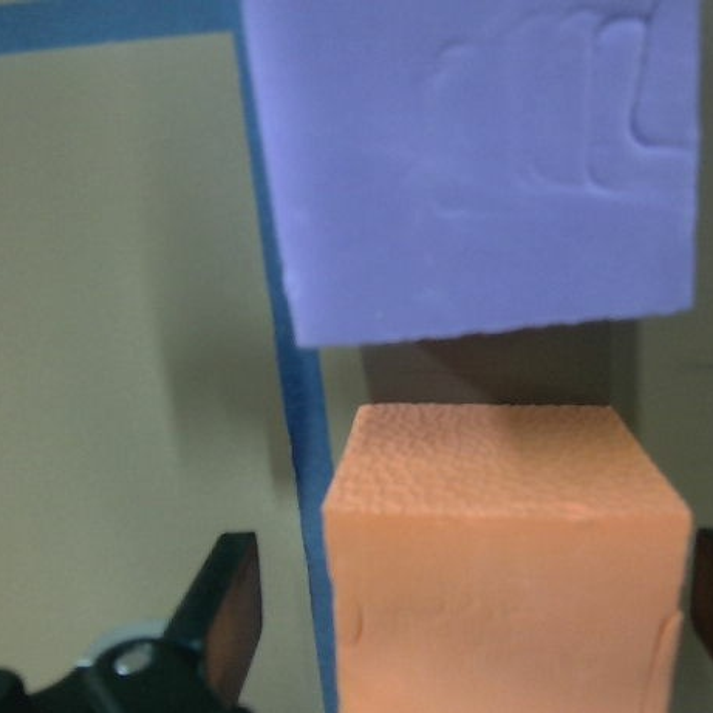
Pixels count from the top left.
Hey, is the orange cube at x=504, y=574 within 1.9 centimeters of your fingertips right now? no
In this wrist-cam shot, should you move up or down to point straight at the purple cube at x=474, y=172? up
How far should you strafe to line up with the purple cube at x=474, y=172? left 0.4 centimeters
